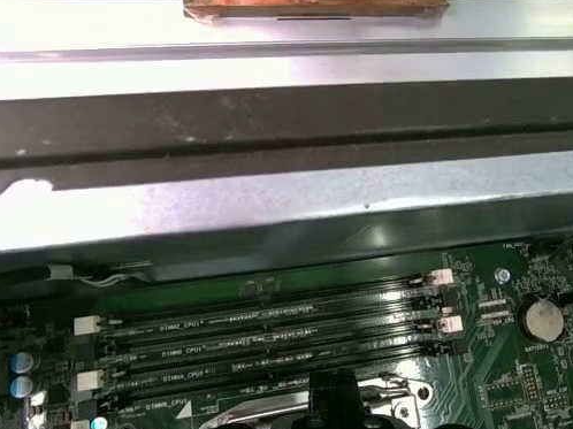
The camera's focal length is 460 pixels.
(1) Would you say the spot at pixel column 302, row 350 or the case wall seen at column 287, row 208 is farther from the camera? Answer in a sentence.
Solution: The spot at pixel column 302, row 350 is deeper.
(2) Does the camera see the spot at pixel column 287, row 178 from a shorter distance than the spot at pixel column 315, row 29?
Solution: yes
(3) How far are the spot at pixel column 246, row 383 and the spot at pixel column 302, row 350 from each other? In mm, please. Tell me briefly.
Solution: Roughly 27 millimeters in a straight line.
(4) Please tell me the depth of the spot at pixel column 405, row 347 as seen from the camera. In mm, please. Tell me briefly.
Solution: Estimated at 204 millimeters.
(5) What depth does the camera see the spot at pixel column 246, row 383 at? In mm, please. Tell me briefly.
Solution: Close to 193 millimeters.
